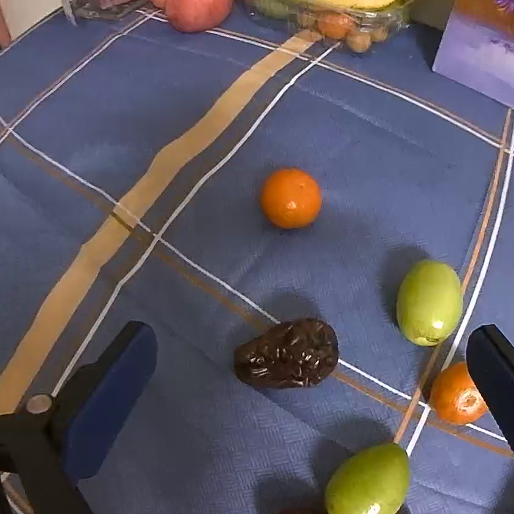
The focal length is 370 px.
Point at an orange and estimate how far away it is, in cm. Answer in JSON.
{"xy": [290, 202], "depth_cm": 22.4}
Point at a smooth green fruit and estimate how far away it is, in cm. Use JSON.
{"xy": [368, 488], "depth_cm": 13.9}
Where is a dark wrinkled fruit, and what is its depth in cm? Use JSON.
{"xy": [297, 353], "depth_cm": 17.8}
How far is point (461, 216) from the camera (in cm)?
25.4
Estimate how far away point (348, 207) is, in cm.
25.3
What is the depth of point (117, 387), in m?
0.076
